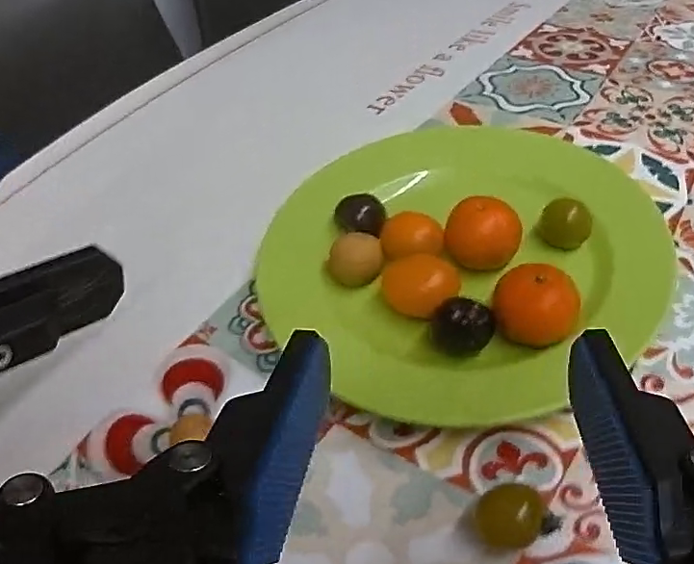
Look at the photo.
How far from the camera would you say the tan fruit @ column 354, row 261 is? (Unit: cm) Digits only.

29.7

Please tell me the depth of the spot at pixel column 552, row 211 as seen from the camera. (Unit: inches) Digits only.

11.8

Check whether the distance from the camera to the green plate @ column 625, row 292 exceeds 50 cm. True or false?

False

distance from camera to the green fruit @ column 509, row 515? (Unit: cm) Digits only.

19.8

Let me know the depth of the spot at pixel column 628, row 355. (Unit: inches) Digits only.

9.2

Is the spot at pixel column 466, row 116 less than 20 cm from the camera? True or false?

False

